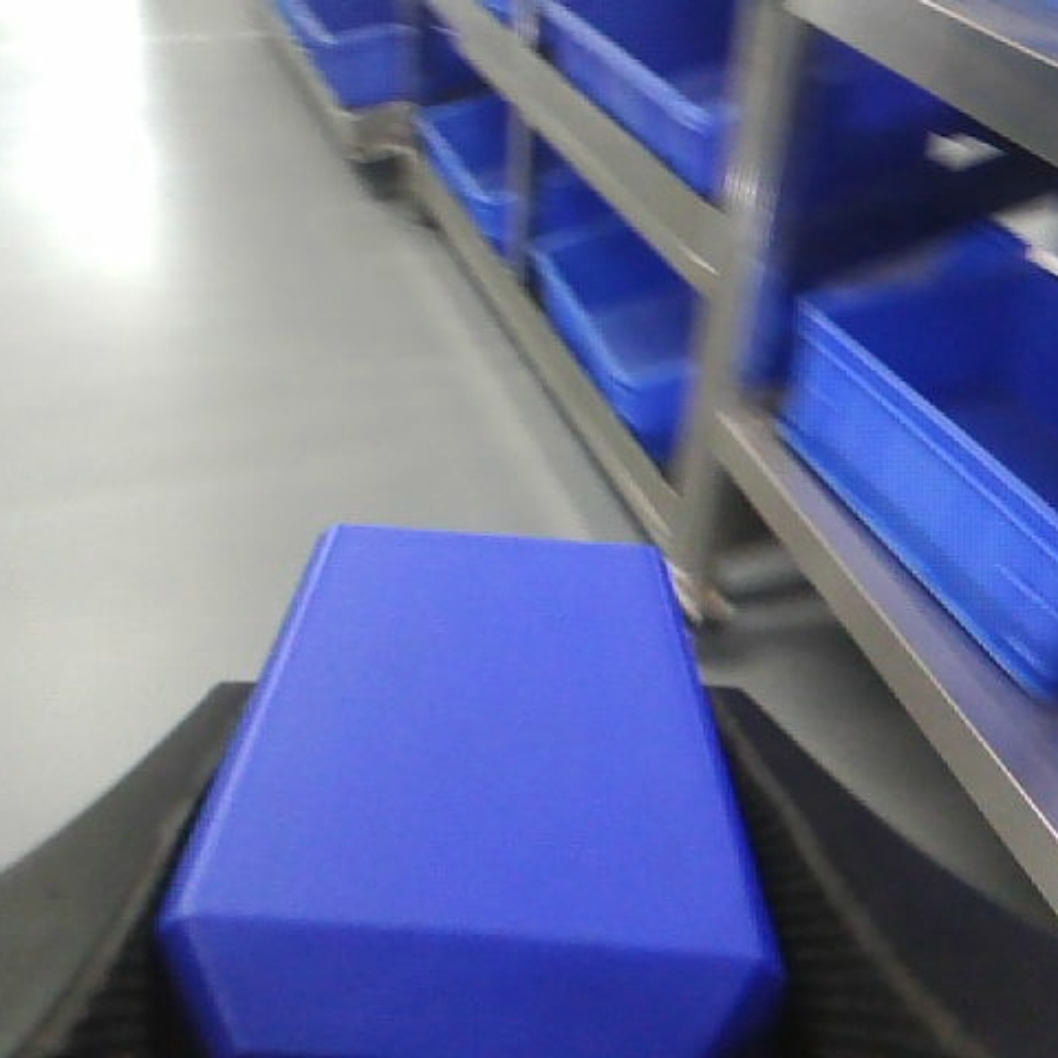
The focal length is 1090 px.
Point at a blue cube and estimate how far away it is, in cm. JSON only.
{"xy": [470, 843], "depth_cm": 9.1}
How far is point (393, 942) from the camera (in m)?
0.082
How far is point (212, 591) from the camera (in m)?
1.561
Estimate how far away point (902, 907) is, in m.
0.079
